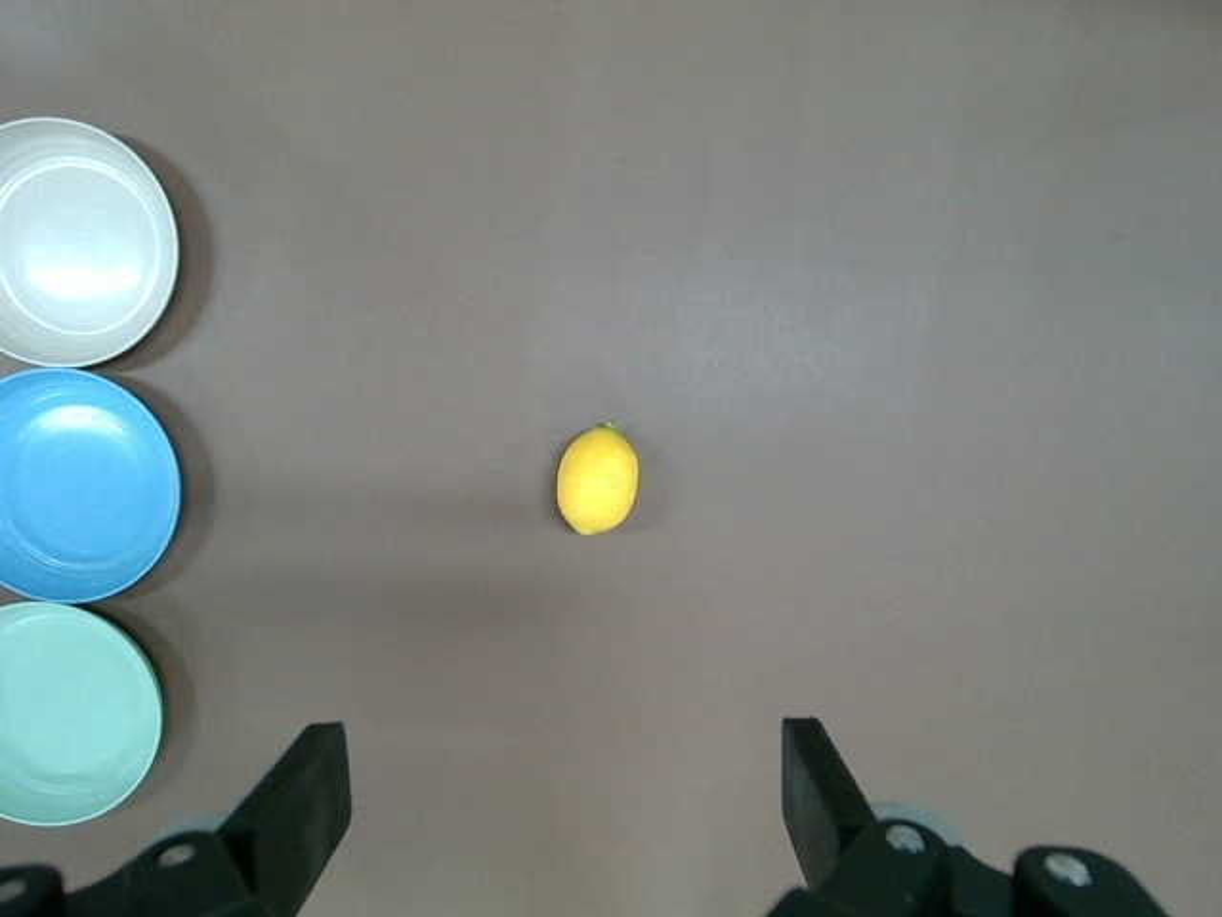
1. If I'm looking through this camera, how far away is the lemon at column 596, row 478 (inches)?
It's about 22.6 inches away.
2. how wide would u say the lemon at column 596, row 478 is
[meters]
It's about 0.062 meters across.
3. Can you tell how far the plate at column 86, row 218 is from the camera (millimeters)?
It's 601 millimeters away.
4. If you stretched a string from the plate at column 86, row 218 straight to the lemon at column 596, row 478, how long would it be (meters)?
Around 0.471 meters, point to point.
